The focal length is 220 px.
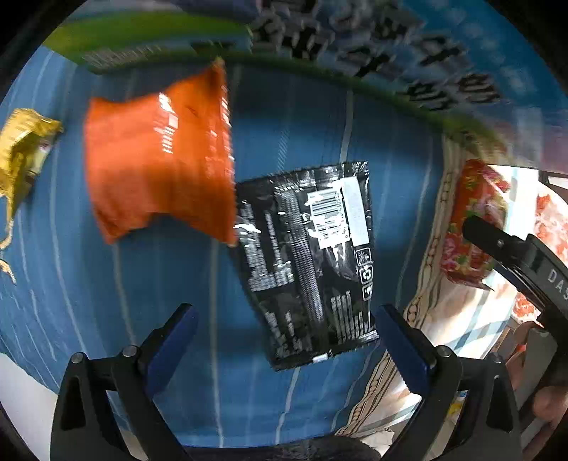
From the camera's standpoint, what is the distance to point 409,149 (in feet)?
0.444

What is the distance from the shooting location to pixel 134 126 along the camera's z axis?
0.247 ft

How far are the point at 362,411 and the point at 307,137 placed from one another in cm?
30.6

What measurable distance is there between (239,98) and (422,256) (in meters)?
0.183

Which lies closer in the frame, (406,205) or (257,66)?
(257,66)

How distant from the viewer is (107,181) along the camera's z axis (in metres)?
0.076

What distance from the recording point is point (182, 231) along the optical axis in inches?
4.78

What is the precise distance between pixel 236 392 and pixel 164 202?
6.93 inches

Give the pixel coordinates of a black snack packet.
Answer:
(309, 262)

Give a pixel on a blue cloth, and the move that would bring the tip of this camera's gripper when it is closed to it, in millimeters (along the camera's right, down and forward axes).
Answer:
[106,301], offset (-137, 13, -12)

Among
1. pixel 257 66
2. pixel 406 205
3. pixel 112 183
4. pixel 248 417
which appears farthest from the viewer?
pixel 248 417

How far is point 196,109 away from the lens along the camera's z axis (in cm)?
8.3

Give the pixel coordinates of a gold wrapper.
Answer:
[21,153]

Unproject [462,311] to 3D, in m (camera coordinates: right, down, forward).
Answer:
(0.200, 0.082, 0.176)

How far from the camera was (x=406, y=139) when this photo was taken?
13.3 centimetres

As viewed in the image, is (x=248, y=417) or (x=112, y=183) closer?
(x=112, y=183)

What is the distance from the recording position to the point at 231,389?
16.0cm

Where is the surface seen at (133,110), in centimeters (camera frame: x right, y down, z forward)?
(-7.6, -6.4, 7.4)

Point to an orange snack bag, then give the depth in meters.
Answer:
(159, 166), 0.082 meters

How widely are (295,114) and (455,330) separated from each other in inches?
10.98

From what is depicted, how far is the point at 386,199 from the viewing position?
14.1 cm
